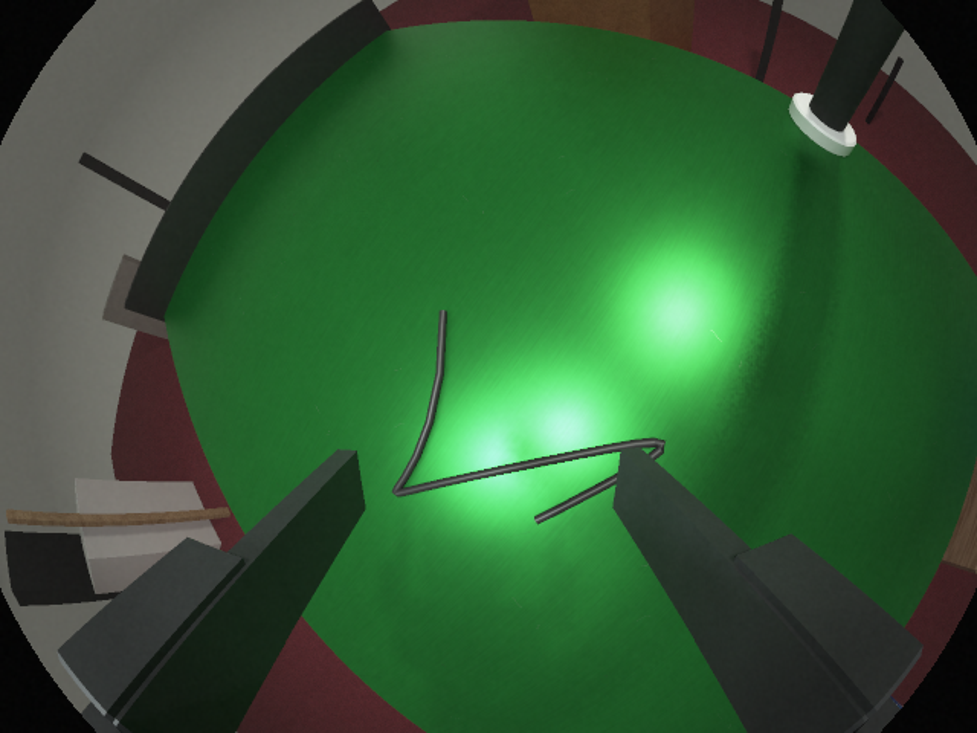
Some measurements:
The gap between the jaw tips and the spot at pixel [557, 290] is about 16 cm.
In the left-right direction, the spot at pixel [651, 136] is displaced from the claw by 15 cm right.
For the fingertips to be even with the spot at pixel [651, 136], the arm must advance 15 cm.
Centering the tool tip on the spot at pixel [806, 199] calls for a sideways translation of 28 cm right.
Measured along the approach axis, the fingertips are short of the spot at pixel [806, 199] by 9 cm.
